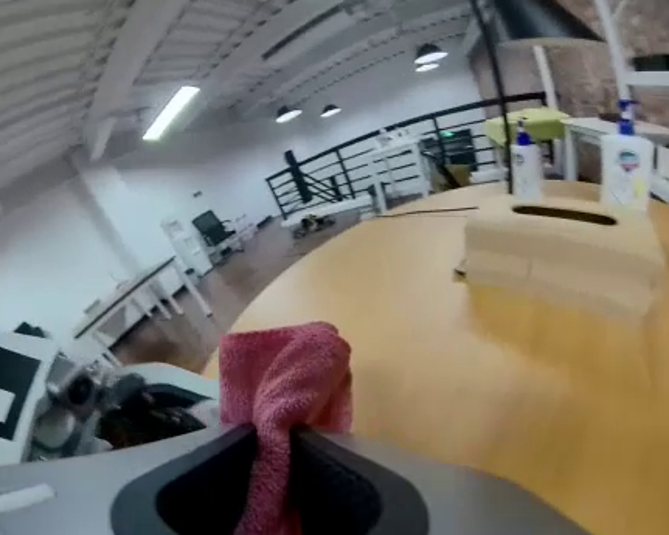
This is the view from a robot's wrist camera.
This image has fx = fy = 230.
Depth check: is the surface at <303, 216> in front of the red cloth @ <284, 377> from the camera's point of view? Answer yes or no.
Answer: no
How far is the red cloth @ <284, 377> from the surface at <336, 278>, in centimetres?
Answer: approximately 36 cm
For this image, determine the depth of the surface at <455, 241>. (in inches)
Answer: approximately 16 in
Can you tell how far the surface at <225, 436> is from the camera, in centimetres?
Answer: approximately 7 cm
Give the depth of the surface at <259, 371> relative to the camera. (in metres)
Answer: approximately 0.10 m
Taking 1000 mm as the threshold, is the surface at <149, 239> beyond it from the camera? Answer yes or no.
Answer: yes
